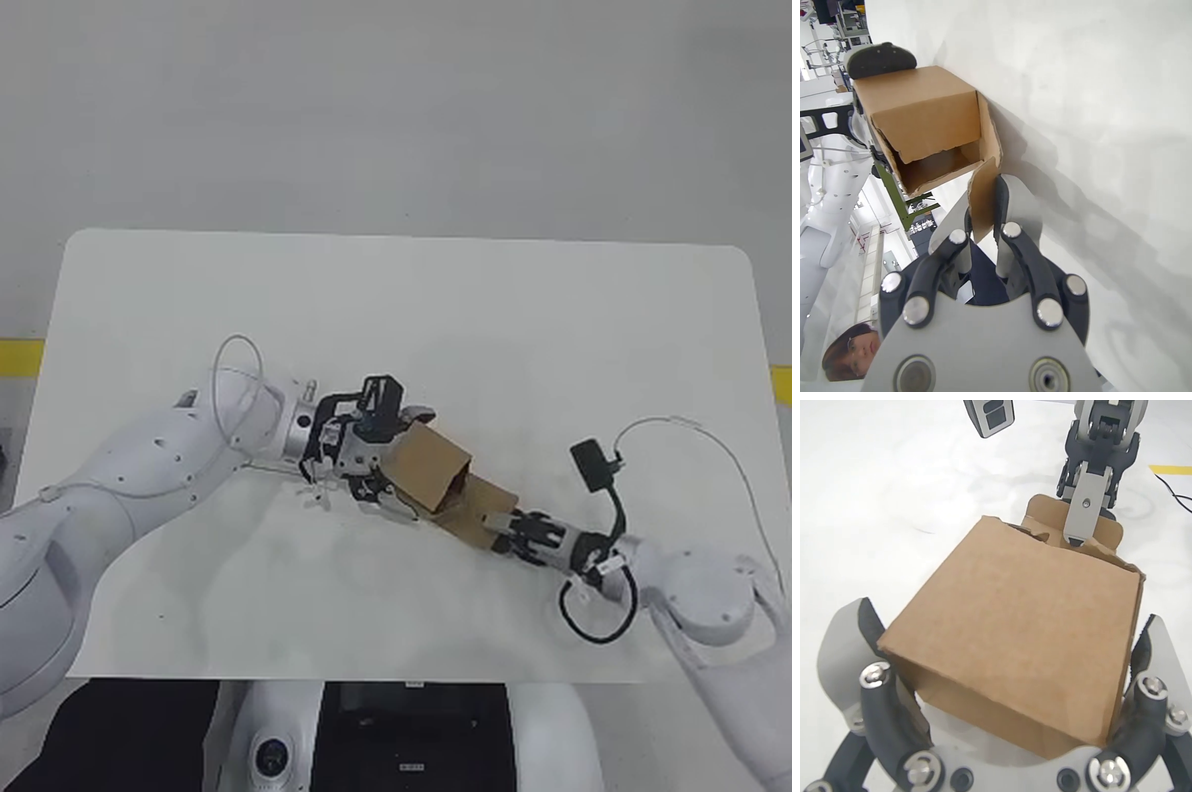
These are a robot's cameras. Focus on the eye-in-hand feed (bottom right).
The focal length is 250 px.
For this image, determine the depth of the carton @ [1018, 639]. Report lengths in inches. About 3.5 inches.
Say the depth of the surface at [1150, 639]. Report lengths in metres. About 0.095 metres.
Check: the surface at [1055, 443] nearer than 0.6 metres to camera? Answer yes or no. Yes.
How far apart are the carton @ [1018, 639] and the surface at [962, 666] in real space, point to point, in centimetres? About 2.2 centimetres.
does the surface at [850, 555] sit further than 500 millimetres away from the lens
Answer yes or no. No.
